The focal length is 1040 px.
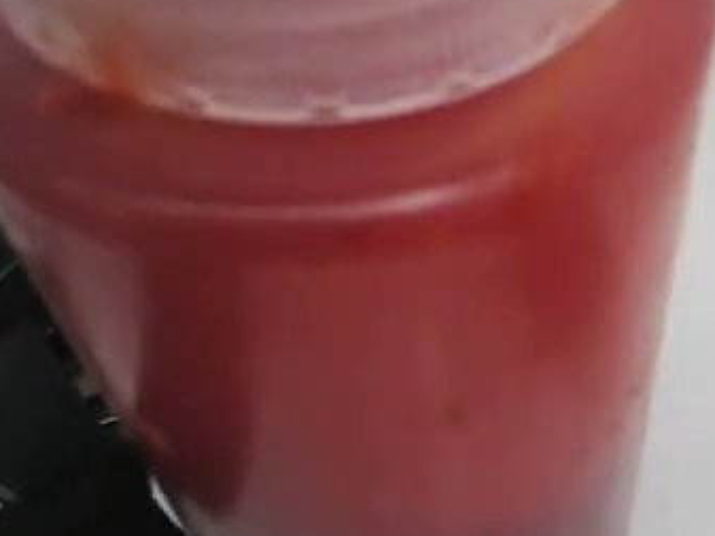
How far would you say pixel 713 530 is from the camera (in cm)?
34.0

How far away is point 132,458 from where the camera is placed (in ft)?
0.38

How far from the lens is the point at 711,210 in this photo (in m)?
0.46

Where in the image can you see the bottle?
[408, 348]

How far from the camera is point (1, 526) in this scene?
0.10 m

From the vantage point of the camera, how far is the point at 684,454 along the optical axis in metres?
0.36

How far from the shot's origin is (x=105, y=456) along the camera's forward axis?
11.6cm
